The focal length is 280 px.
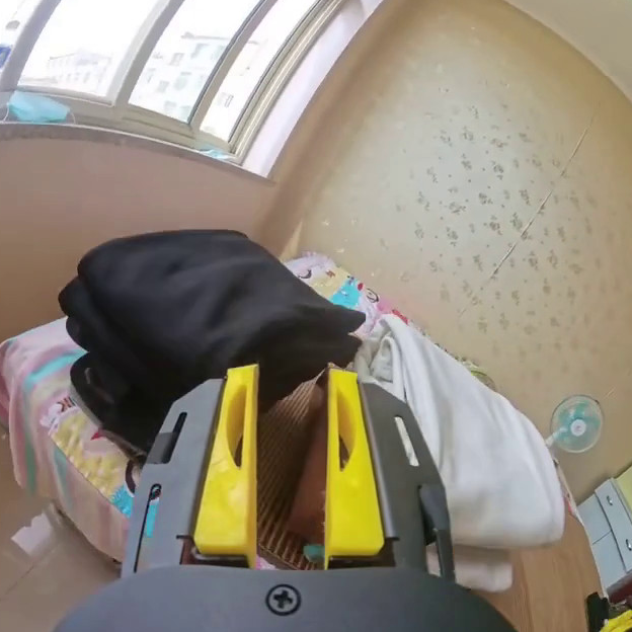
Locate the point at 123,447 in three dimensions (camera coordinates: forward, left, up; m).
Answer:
(0.265, 0.231, -0.146)

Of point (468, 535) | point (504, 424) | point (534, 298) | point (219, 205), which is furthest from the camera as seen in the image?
point (534, 298)

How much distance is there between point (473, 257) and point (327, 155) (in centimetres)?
110.6

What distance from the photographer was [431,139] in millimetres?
1546

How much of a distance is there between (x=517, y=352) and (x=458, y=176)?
120.1cm

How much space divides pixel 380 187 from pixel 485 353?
1276mm

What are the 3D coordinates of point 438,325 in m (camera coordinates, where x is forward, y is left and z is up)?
(1.815, -0.809, -0.040)

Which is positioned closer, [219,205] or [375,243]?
[219,205]

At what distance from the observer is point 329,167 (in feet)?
5.758

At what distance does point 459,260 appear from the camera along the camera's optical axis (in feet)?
5.552

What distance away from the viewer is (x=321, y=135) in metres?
1.681

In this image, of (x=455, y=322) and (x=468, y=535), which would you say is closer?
(x=468, y=535)

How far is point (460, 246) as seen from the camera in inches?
65.81

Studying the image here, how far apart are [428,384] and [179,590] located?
0.334 metres

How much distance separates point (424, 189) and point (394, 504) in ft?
6.242

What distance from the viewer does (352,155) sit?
1.688m

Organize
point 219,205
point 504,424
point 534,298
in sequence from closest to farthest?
point 504,424 < point 219,205 < point 534,298

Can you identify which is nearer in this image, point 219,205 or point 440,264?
point 219,205

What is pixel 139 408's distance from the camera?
0.884 feet

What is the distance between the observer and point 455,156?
154.0 cm

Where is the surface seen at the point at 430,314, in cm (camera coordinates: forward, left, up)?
(181.3, -75.4, 3.1)

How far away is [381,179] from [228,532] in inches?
75.71

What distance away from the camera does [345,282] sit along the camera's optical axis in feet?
5.275
